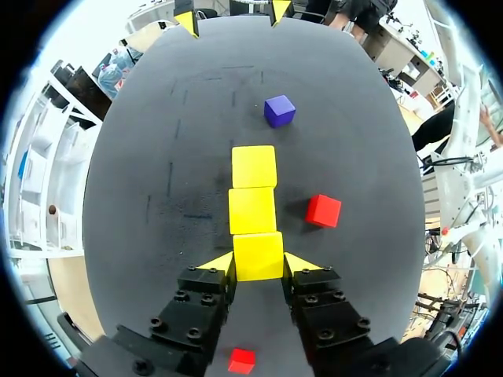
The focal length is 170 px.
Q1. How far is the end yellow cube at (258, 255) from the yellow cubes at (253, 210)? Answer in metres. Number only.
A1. 0.029

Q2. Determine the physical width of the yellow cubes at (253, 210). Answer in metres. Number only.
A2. 0.029

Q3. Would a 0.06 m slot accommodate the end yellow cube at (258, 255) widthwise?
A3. Yep

